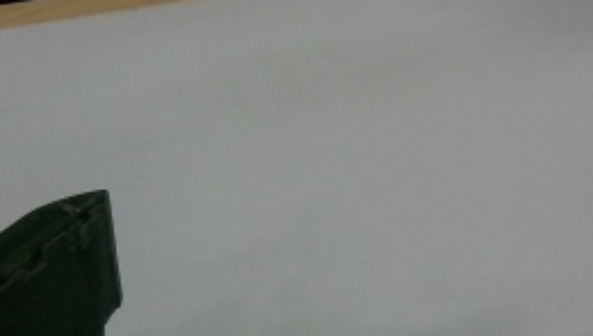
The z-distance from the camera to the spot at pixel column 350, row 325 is seventeen centimetres.
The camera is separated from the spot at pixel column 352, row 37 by thirty-four centimetres.
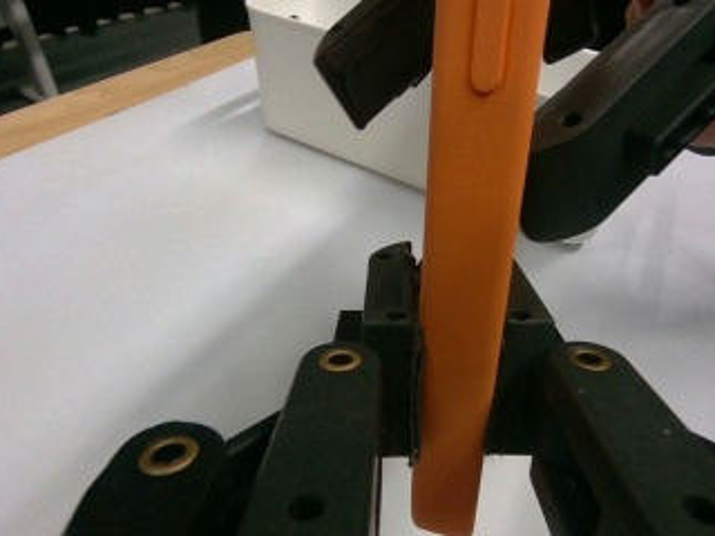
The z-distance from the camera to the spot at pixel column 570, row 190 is eight centimetres.
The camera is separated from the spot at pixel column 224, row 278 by twenty-eight centimetres.
